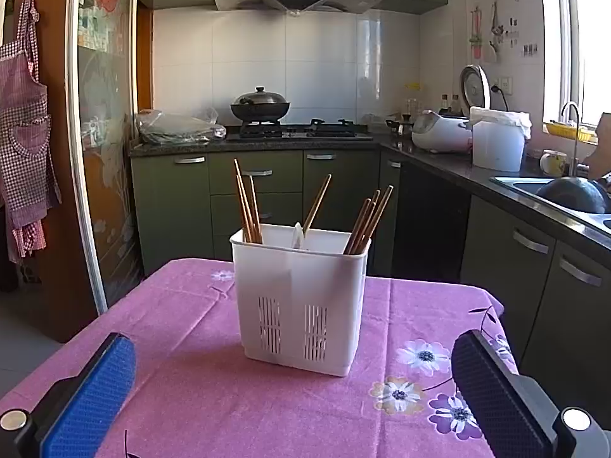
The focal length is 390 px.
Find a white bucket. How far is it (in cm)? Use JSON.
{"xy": [297, 300], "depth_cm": 40.7}
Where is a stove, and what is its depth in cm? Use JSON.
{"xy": [318, 128], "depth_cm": 209.3}
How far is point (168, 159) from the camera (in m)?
1.847
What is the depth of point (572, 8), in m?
1.158
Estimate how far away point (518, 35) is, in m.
1.412
